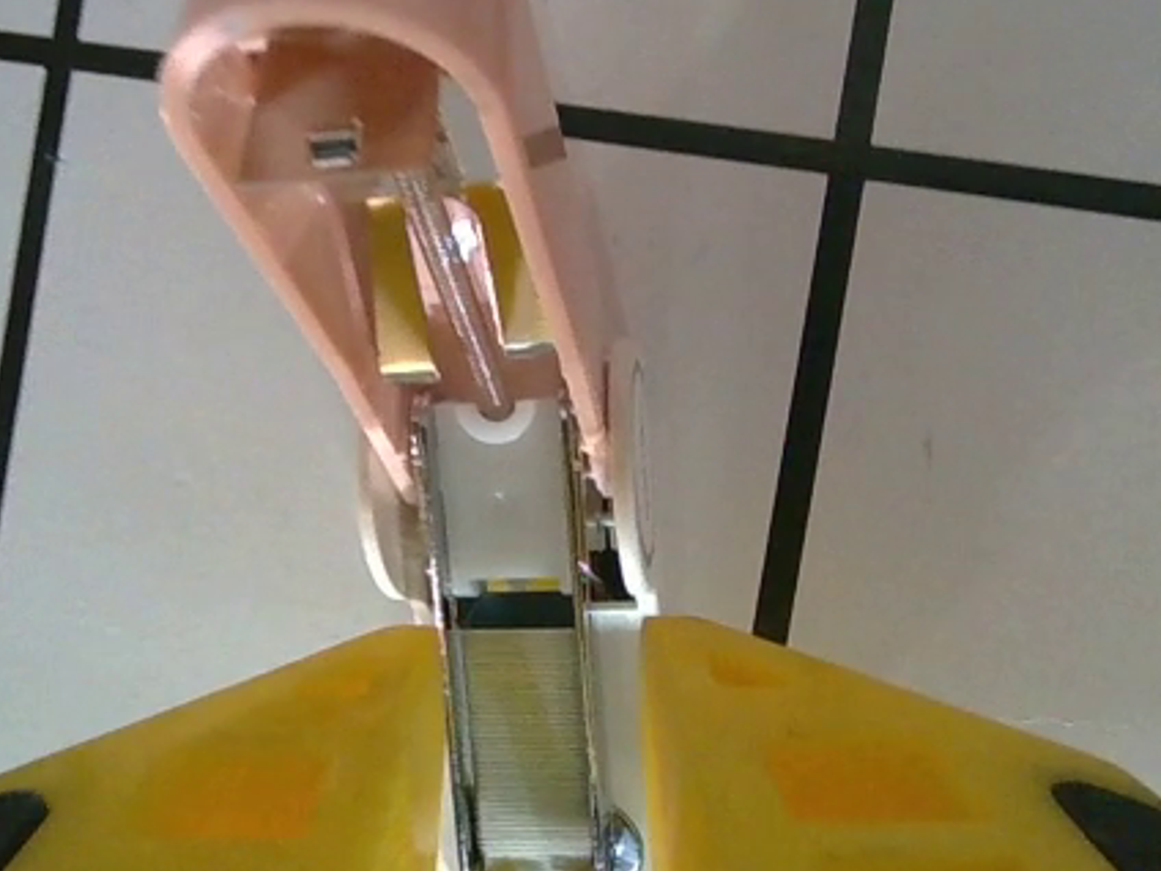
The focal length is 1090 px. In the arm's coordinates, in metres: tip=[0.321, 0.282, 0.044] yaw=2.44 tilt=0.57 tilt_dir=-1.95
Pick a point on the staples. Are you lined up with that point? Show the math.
Staples: at (516, 735)
Spot straight below the gripper: (566, 637)
Gap right in the image: about -0.006 m
Gap up in the image: about -0.010 m
Image right, in the arm's axes = (cos(yaw), sin(yaw)) = (cos(2.44), sin(2.44)) = (-0.764, 0.645)
Image up, in the arm's axes = (-sin(yaw), cos(yaw)) = (-0.645, -0.764)
Move = gap right * image right + gap up * image up = -0.006 * (-0.764, 0.645) + (-0.010) * (-0.645, -0.764) = (0.011, 0.004) m
Target = tip + move = (0.321, 0.282) + (0.011, 0.004) = (0.332, 0.286) m
Length of the move = sqrt(0.011^2 + 0.004^2) = 0.012 m
Lined up (within 0.02 m)? 0.012 < 0.02, so yes
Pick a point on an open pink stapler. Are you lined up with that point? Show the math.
Open pink stapler: at (324, 23)
Spot straight below the gripper: (566, 637)
Gap right in the image: about -0.005 m
Gap up in the image: about 0.046 m
Image right, in the arm's axes = (cos(yaw), sin(yaw)) = (cos(2.44), sin(2.44)) = (-0.764, 0.645)
Image up, in the arm's axes = (-sin(yaw), cos(yaw)) = (-0.645, -0.764)
Move = gap right * image right + gap up * image up = -0.005 * (-0.764, 0.645) + 0.046 * (-0.645, -0.764) = (-0.026, -0.038) m
Target = tip + move = (0.321, 0.282) + (-0.026, -0.038) = (0.295, 0.244) m
Length of the move = sqrt((-0.026)^2 + (-0.038)^2) = 0.046 m
Lined up (within 0.02 m)? 0.046 >= 0.02, so no
